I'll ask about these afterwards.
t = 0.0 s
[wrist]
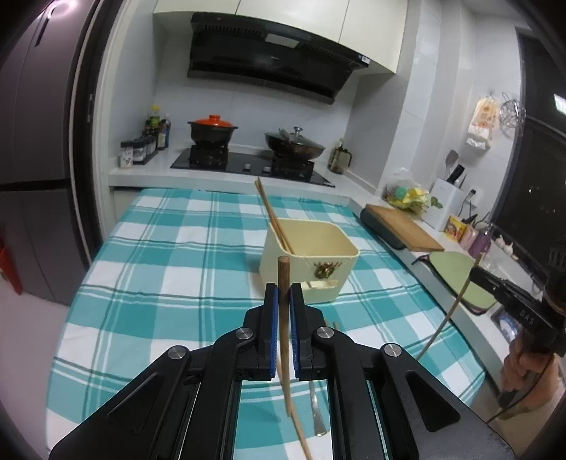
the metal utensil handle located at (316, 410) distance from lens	232 millimetres
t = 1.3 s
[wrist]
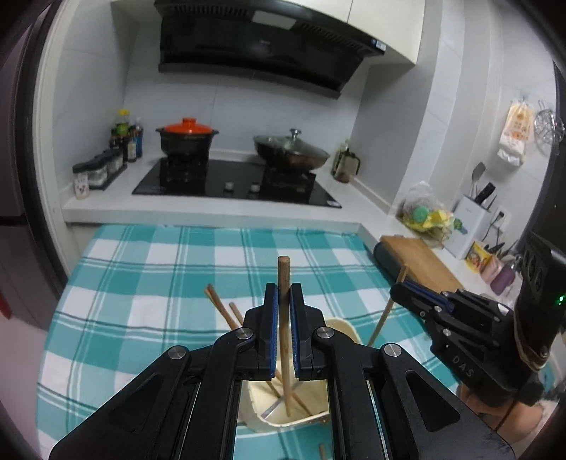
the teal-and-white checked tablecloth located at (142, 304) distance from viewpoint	349 millimetres
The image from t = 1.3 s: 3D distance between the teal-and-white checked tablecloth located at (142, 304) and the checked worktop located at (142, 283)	57 millimetres
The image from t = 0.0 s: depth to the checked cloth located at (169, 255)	444 millimetres
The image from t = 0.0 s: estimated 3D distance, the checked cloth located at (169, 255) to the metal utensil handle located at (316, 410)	419 millimetres
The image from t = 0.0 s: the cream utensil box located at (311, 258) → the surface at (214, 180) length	558 millimetres
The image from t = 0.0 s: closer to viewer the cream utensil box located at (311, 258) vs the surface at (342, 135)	The cream utensil box located at (311, 258)
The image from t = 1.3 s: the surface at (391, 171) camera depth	862 millimetres
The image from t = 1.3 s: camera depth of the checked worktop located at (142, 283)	390 millimetres
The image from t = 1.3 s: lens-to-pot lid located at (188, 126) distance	669 millimetres
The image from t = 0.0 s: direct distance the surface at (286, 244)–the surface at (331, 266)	101 millimetres
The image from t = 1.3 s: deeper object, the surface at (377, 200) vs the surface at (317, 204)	The surface at (377, 200)
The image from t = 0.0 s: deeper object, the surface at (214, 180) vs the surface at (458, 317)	The surface at (214, 180)
